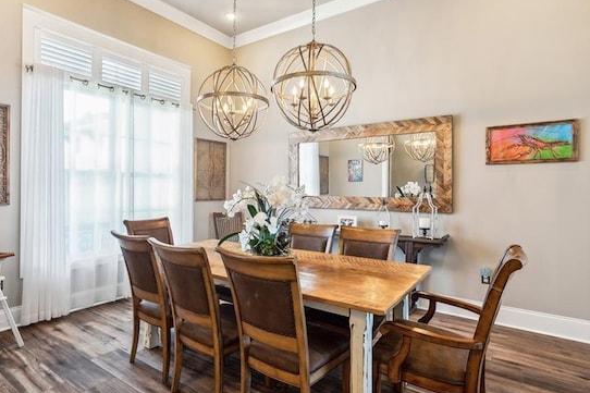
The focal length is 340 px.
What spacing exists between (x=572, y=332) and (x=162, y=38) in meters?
5.60

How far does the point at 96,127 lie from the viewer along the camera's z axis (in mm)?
3694

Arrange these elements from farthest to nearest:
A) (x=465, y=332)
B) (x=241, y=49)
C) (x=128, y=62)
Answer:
(x=241, y=49)
(x=128, y=62)
(x=465, y=332)

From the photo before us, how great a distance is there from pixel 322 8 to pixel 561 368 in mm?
4517

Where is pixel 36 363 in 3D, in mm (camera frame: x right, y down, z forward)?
(-1992, 1282, 2537)

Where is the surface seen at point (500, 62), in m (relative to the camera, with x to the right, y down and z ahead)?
(2.04, -1.34, 3.51)

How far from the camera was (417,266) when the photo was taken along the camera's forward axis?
2.52 metres

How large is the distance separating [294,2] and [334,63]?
3.07 feet

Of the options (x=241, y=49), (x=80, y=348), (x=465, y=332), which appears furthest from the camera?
(x=241, y=49)

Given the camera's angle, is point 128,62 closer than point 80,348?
No

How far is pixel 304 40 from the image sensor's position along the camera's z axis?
476cm

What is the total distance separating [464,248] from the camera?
3.74 meters

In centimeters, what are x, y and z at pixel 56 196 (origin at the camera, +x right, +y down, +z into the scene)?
(-244, 0, 334)

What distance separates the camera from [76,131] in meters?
3.53

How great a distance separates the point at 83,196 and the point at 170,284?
7.08ft

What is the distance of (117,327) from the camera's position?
128 inches

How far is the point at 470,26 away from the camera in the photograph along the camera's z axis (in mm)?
3650

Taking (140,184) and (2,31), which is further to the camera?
(140,184)

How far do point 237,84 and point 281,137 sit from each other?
141cm

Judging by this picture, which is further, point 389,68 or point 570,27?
point 389,68

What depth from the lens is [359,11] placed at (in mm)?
4318

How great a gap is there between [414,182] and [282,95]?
2.11 m

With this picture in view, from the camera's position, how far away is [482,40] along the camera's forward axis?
359 centimetres
